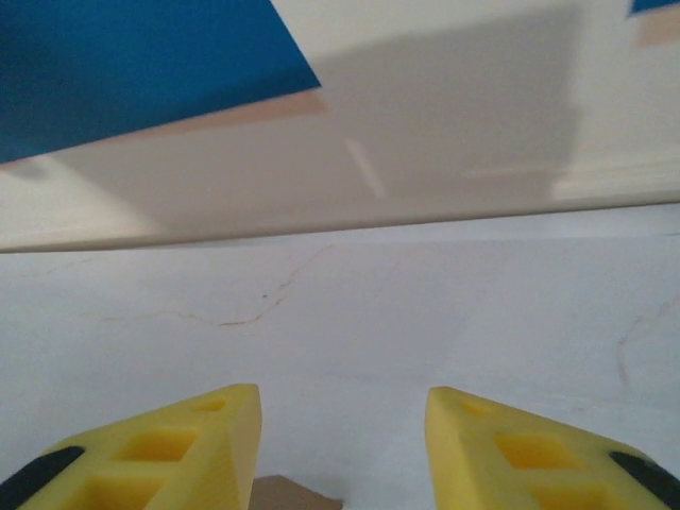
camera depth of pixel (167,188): 12.3 in
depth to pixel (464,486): 2.6 in
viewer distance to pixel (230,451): 2.8 in
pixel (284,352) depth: 11.7 in
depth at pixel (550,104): 7.5 in
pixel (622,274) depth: 9.0 in
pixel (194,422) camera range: 2.8 in
